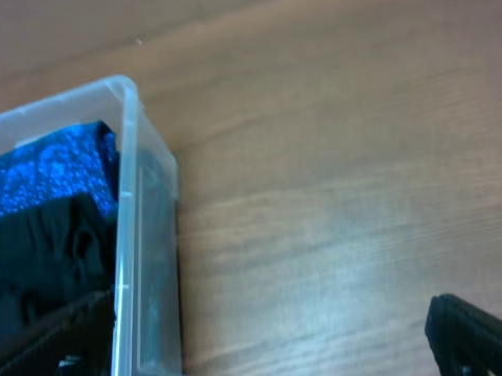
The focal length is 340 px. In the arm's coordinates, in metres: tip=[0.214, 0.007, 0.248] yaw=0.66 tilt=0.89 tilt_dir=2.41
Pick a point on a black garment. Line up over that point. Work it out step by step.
Black garment: pixel (35, 260)
Spot straight below the gripper: (329, 337)
Error right in the image ≈ -0.244 m
Error up in the image ≈ 0.059 m
Image right, in the arm's axes = (cos(yaw), sin(yaw)) = (cos(0.66), sin(0.66)) = (0.790, 0.613)
Image up, in the arm's axes = (-sin(yaw), cos(yaw)) = (-0.613, 0.790)
Move = error right · image right + error up · image up = -0.244 · (0.790, 0.613) + 0.059 · (-0.613, 0.790) = (-0.229, -0.103) m
New position = tip + move = (0.214, 0.007) + (-0.229, -0.103) = (-0.015, -0.096) m
Length of the move = √((-0.229)² + (-0.103)²) = 0.251 m
Lined up to begin with (within 0.02 m)? 0.251 ≥ 0.02, so no
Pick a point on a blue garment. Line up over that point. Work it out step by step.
Blue garment: pixel (62, 166)
Spot straight below the gripper: (329, 337)
Error right in the image ≈ -0.247 m
Error up in the image ≈ 0.154 m
Image right, in the arm's axes = (cos(yaw), sin(yaw)) = (cos(0.66), sin(0.66)) = (0.790, 0.613)
Image up, in the arm's axes = (-sin(yaw), cos(yaw)) = (-0.613, 0.790)
Move = error right · image right + error up · image up = -0.247 · (0.790, 0.613) + 0.154 · (-0.613, 0.790) = (-0.290, -0.030) m
New position = tip + move = (0.214, 0.007) + (-0.290, -0.030) = (-0.076, -0.023) m
Length of the move = √((-0.290)² + (-0.030)²) = 0.292 m
Lined up to begin with (within 0.02 m)? 0.292 ≥ 0.02, so no
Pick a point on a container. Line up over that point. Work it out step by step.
Container: pixel (104, 100)
Spot straight below the gripper: (329, 337)
Error right in the image ≈ -0.227 m
Error up in the image ≈ 0.241 m
Image right, in the arm's axes = (cos(yaw), sin(yaw)) = (cos(0.66), sin(0.66)) = (0.790, 0.613)
Image up, in the arm's axes = (-sin(yaw), cos(yaw)) = (-0.613, 0.790)
Move = error right · image right + error up · image up = -0.227 · (0.790, 0.613) + 0.241 · (-0.613, 0.790) = (-0.327, 0.051) m
New position = tip + move = (0.214, 0.007) + (-0.327, 0.051) = (-0.113, 0.058) m
Length of the move = √((-0.327)² + 0.051²) = 0.331 m
Lined up to begin with (within 0.02 m)? 0.331 ≥ 0.02, so no
